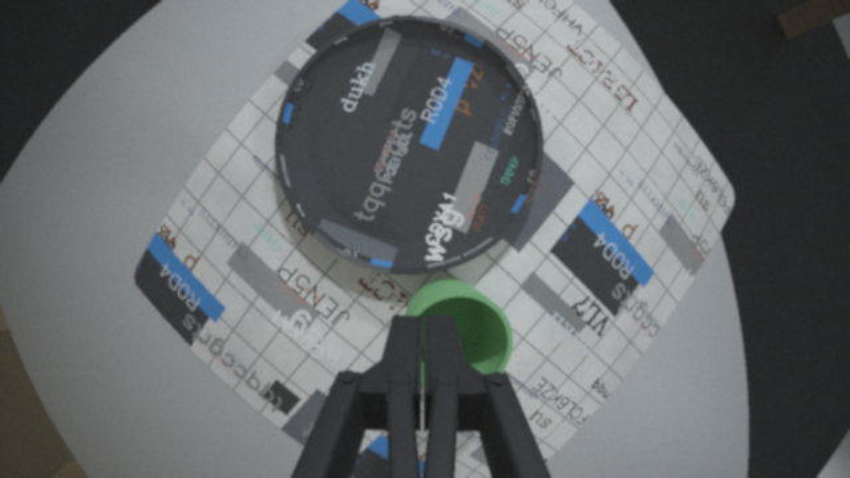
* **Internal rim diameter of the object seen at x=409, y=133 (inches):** 5.6
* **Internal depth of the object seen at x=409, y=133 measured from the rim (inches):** 0.4
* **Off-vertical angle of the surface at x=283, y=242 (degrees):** 90
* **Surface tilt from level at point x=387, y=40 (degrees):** 24
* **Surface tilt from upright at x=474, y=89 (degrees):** 90
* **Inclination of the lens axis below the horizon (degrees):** 86
